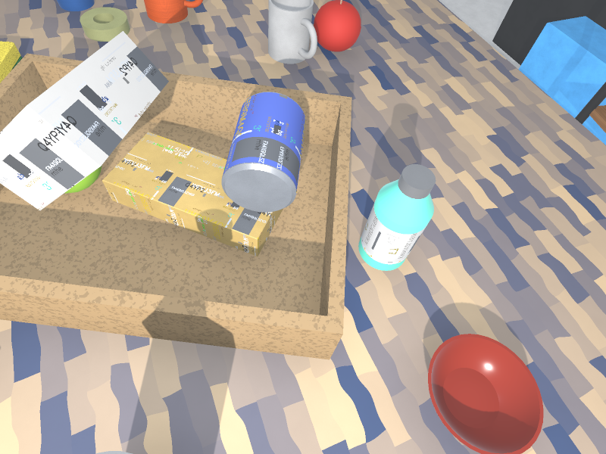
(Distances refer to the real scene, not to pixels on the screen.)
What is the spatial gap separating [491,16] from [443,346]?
229.4 centimetres

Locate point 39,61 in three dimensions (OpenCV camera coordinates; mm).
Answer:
(-317, -199, 460)

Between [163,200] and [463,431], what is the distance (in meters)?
0.36

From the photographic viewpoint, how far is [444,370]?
36.2 cm

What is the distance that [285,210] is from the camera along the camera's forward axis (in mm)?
457

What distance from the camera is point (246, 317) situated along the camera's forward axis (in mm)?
305

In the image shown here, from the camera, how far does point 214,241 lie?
42.4 cm

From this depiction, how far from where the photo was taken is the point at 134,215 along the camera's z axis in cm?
43.4

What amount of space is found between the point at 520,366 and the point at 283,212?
0.935ft

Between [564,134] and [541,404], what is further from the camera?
[564,134]

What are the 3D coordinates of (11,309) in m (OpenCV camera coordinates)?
(-0.254, 0.072, 0.333)

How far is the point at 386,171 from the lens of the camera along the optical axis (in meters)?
0.51

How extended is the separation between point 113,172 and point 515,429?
0.47 meters

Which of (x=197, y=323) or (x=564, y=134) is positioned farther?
(x=564, y=134)

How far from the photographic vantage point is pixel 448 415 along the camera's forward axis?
1.116ft

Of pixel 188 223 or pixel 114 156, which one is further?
pixel 114 156

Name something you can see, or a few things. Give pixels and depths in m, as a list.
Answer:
- bowl (485, 395): 0.356 m
- box (77, 122): 0.298 m
- mug (291, 30): 0.583 m

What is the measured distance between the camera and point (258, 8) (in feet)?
2.36
